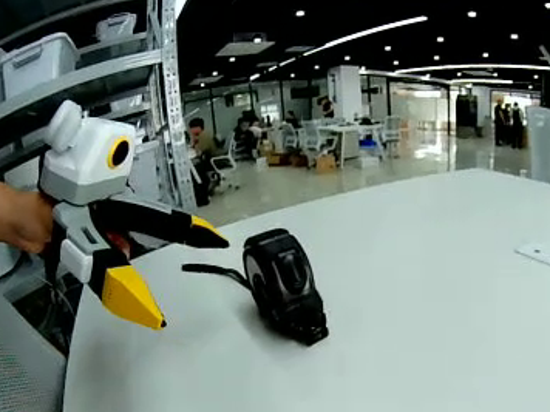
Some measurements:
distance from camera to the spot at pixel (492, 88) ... 4.60 meters
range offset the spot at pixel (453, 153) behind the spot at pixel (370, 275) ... 3.88 meters
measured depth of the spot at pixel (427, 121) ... 5.07 meters
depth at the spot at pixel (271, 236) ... 0.30 meters
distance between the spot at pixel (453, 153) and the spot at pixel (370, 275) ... 4.67 meters
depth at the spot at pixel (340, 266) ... 0.40 meters
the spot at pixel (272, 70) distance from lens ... 6.02 meters
